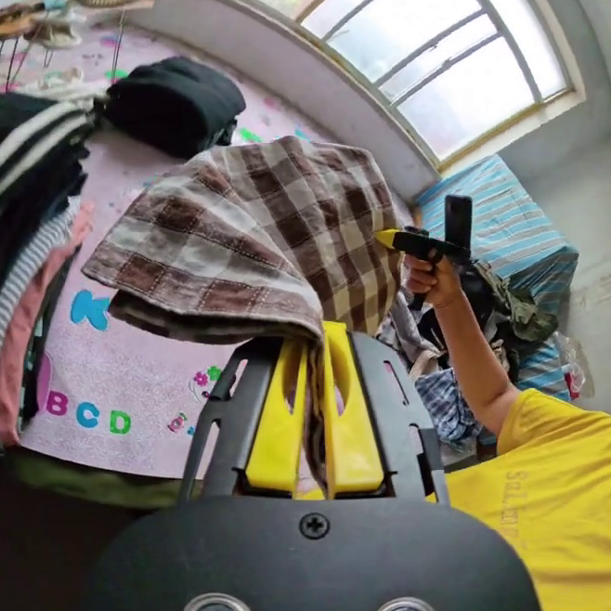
how far apart the point at 123,157 and the point at 427,198
Use m. A rough figure will do.

2.7

